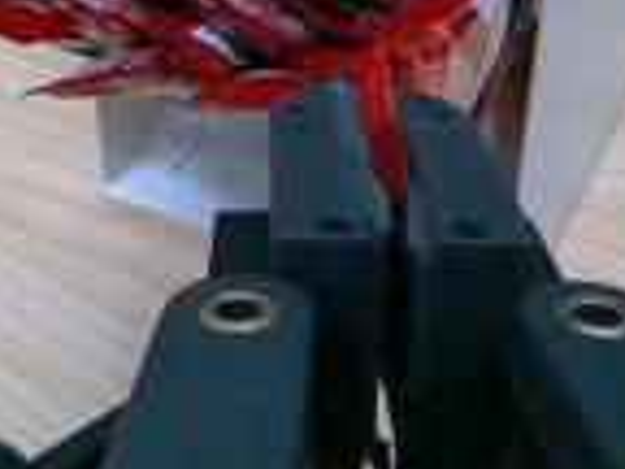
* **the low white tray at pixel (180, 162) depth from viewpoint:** 30.6 cm
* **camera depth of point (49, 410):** 25.2 cm
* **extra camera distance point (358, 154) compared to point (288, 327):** 2.1 cm
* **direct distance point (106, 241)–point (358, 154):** 20.9 cm
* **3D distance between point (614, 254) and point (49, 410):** 15.7 cm
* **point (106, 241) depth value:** 29.1 cm
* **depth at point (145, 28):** 19.5 cm
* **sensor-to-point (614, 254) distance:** 26.1 cm
